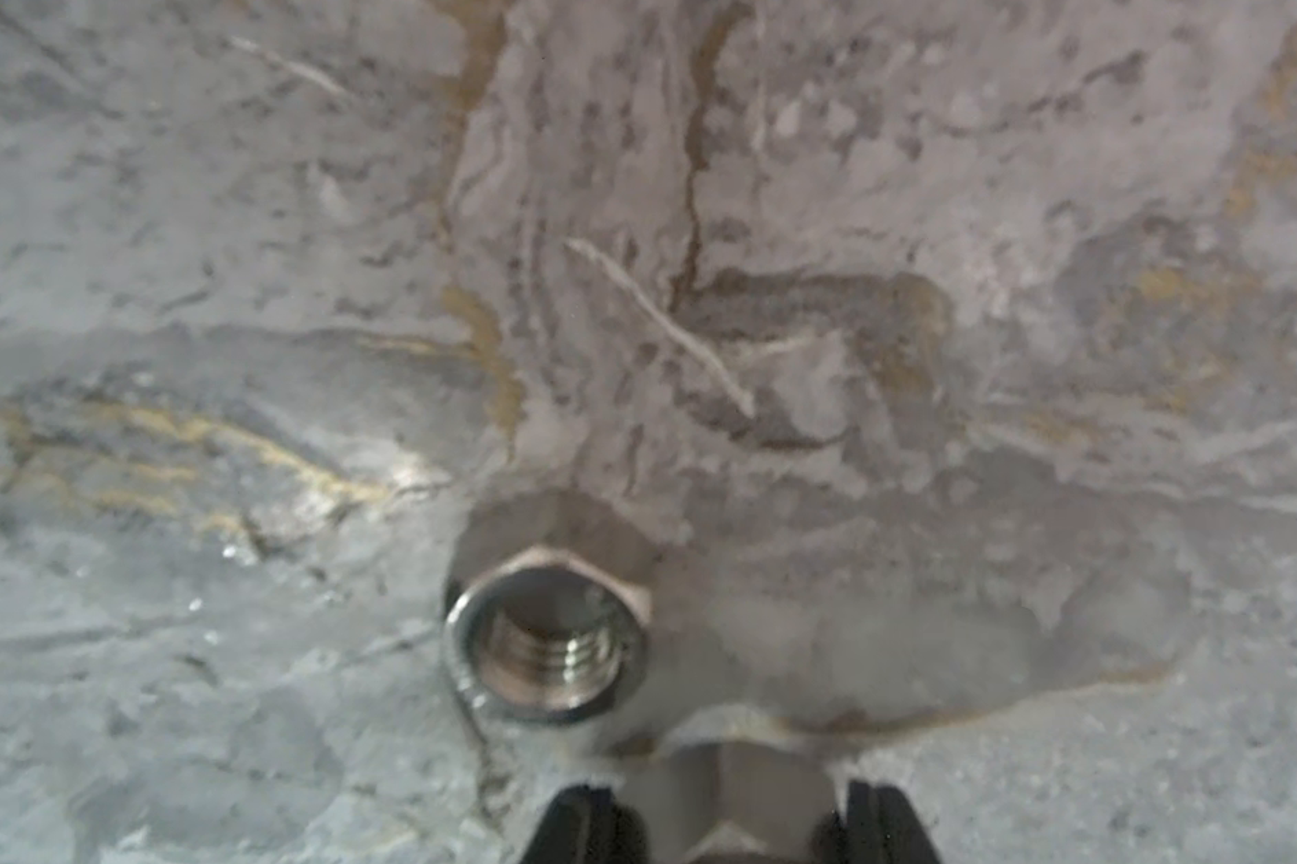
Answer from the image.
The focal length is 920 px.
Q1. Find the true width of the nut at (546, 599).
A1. 20 mm

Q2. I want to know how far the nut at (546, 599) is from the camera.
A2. 91 mm

